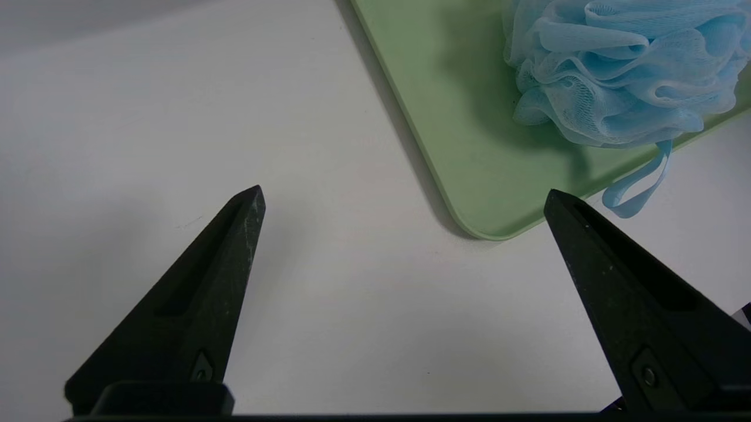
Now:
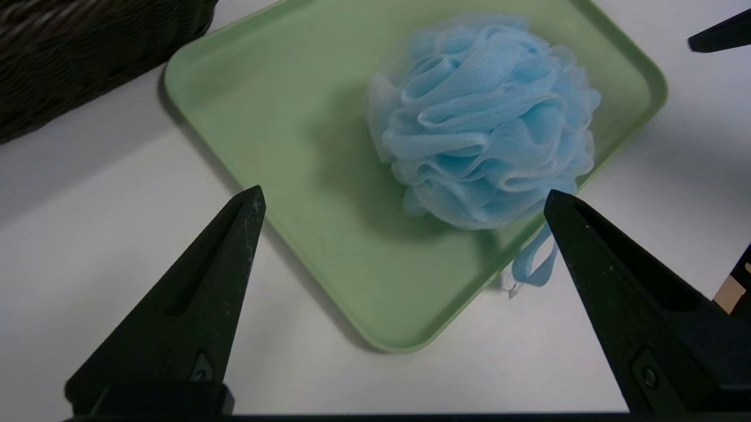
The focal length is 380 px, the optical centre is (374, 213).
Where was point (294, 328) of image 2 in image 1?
[392, 191]
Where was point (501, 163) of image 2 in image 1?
[652, 74]
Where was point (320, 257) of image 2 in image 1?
[429, 136]
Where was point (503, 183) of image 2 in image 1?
[653, 91]
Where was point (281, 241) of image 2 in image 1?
[396, 111]
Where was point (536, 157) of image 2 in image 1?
[699, 69]
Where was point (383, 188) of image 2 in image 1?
[499, 90]
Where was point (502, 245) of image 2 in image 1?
[593, 176]
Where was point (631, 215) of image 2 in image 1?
[722, 186]
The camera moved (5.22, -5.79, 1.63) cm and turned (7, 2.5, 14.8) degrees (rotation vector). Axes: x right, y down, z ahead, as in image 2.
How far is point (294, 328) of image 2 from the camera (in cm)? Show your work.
Match in image 1: (392, 191)
Lens distortion: small
With the camera's turn undone = (392, 191) rotated by (-7, -2.5, -14.8) degrees = (375, 235)
Disparity in y = 235 − 328 = -93 px
Pixels from centre = 235 − 213 = 22 px
Depth = (focal length × move down − pixels from centre × move ahead) / disparity = (380 × (-5.79) − 22 × 1.63) / (-93) = (-2200.2 − 35.86) / (-93) = -2236.06 / (-93) = 24.0 cm
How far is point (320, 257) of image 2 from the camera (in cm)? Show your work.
Match in image 1: (429, 136)
Lens distortion: small
With the camera's turn undone = (429, 136) rotated by (-7, -2.5, -14.8) degrees = (396, 174)
Disparity in y = 174 − 257 = -83 px
Pixels from centre = 174 − 213 = -39 px
Depth = (focal length × move down − pixels from centre × move ahead) / disparity = (380 × (-5.79) − (-39) × 1.63) / (-83) = (-2200.2 − (-63.57)) / (-83) = -2136.63 / (-83) = 25.7 cm
